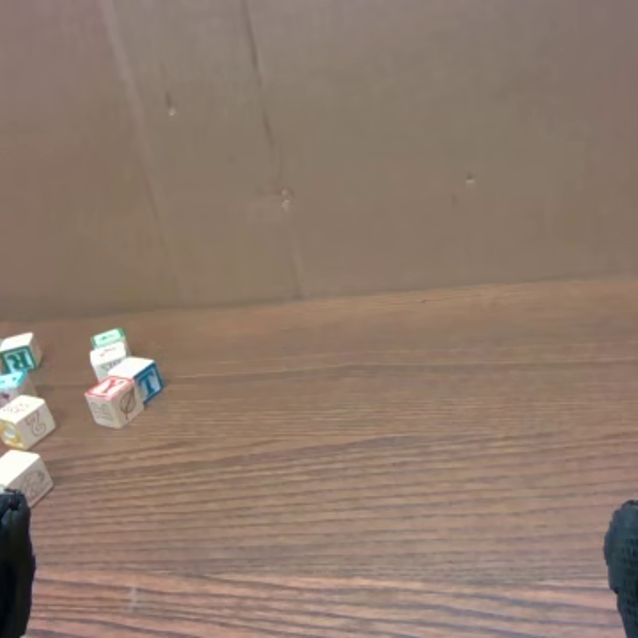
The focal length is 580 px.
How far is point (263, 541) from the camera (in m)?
0.335
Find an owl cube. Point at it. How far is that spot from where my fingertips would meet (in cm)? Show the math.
Where the fingertips would meet: pixel (332, 528), depth: about 9.5 cm
Owl cube: pixel (22, 419), depth: about 45.4 cm
Forward = object depth - fingertip depth = 45.4 - 9.5 = 35.9 cm
Right of the fingertips: about -24.7 cm
Down from the fingertips: about 4.6 cm
Straight-line distance = sqrt(forward^2 + right^2 + down^2) = sqrt(35.9^2 + (-24.7)^2 + 4.6^2) = 43.8 cm
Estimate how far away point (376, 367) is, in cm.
49.4
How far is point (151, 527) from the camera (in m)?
0.361
